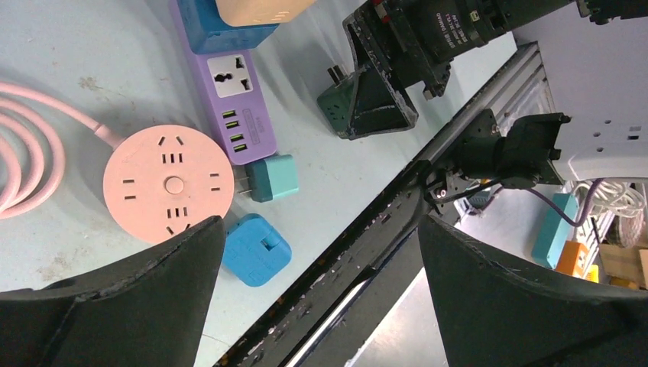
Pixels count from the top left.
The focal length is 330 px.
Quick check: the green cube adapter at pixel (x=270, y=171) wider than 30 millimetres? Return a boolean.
true
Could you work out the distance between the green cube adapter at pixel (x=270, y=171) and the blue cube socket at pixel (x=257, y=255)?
8.2 centimetres
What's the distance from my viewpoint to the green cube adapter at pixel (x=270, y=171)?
31.9 centimetres
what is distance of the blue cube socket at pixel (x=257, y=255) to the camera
31.8 centimetres
